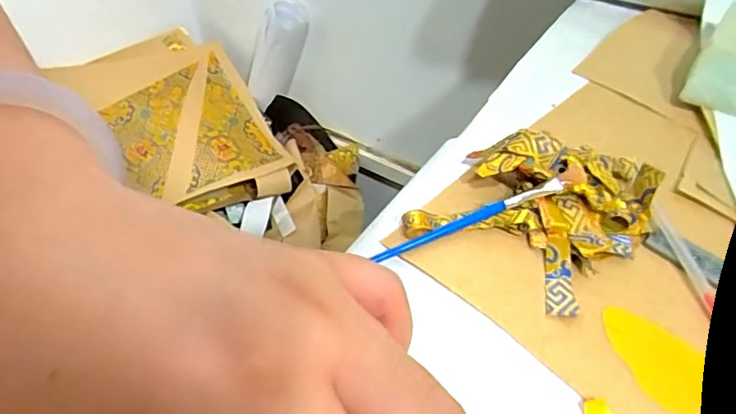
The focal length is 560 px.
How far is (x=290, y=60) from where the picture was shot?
715mm

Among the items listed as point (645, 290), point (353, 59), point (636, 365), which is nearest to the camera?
point (636, 365)

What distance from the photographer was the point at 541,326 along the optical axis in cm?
21.9

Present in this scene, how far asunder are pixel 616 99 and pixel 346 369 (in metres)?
0.266

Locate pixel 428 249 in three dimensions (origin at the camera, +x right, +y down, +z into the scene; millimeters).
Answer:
(26, 18, 243)

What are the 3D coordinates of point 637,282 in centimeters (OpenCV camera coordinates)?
(11.5, 3.3, 24.2)

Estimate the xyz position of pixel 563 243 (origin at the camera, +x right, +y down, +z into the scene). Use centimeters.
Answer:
(8.4, 1.6, 24.4)

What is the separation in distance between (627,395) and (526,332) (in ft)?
0.132

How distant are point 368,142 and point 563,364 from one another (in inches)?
22.79

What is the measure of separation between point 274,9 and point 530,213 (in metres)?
0.524

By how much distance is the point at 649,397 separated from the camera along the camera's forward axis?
203mm

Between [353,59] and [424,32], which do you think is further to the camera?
[353,59]

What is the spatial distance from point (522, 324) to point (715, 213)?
0.121 metres

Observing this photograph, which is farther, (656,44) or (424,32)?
(424,32)

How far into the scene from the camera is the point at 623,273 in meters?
0.244

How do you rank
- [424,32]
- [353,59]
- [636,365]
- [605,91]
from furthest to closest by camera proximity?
[353,59] → [424,32] → [605,91] → [636,365]

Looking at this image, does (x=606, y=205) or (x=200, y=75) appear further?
(x=200, y=75)

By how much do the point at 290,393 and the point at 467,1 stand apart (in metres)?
0.532

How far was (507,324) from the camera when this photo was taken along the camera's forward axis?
218mm

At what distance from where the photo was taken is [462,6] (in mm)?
576

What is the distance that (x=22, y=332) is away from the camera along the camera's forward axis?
11.6cm

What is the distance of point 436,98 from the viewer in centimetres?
70.5

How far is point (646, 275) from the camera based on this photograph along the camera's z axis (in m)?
0.244
